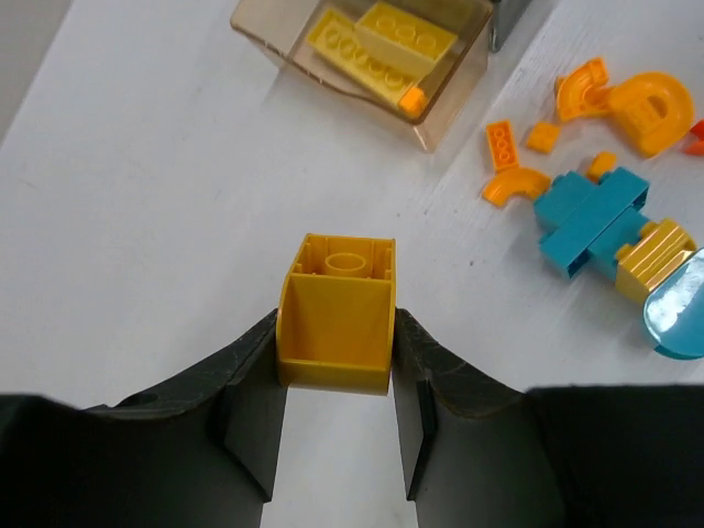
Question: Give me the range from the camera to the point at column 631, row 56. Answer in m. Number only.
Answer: 0.273

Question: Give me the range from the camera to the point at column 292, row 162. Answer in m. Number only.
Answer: 0.344

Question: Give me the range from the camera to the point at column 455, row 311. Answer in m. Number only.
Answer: 0.297

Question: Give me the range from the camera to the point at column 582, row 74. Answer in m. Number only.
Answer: 0.269

